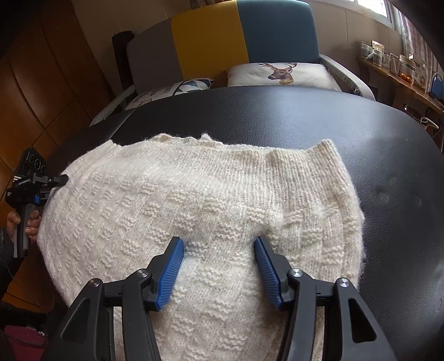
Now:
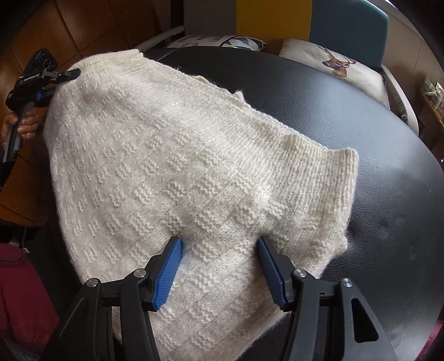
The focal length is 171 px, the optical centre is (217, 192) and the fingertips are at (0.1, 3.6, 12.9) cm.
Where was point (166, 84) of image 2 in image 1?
[137, 153]
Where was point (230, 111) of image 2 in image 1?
[208, 154]
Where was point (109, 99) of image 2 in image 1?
[88, 183]
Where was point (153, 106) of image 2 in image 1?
[132, 174]
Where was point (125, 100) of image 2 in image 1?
[102, 178]
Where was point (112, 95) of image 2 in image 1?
[91, 179]
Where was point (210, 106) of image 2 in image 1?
[187, 156]
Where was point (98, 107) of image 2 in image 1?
[79, 193]
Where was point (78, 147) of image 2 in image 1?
[68, 237]
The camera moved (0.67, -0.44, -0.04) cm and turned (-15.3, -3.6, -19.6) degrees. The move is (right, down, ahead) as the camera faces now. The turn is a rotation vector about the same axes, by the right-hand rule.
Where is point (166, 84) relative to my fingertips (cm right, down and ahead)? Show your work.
Same point in image 1: (137, 153)
Lens distortion: too large to triangulate
Estimated depth ≈ 17.7 cm
Right of the camera ≈ -6.5 cm
Down from the camera ≈ -13.7 cm
From the fingertips = (right, down, depth) − fingertips = (-6.5, -13.7, 17.7) − (0.1, 3.6, 12.9) = (-6.6, -17.3, 4.8) cm
Would the fingertips close on that exact spot? no
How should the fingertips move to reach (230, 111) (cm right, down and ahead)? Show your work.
Same point in image 1: (208, 154)
Lens distortion: too large to triangulate
Estimated depth ≈ 15.7 cm
Right of the camera ≈ 1.3 cm
Down from the camera ≈ -8.1 cm
From the fingertips = (right, down, depth) − fingertips = (1.3, -8.1, 15.7) − (0.1, 3.6, 12.9) = (1.2, -11.7, 2.8) cm
Would the fingertips close on that exact spot? no
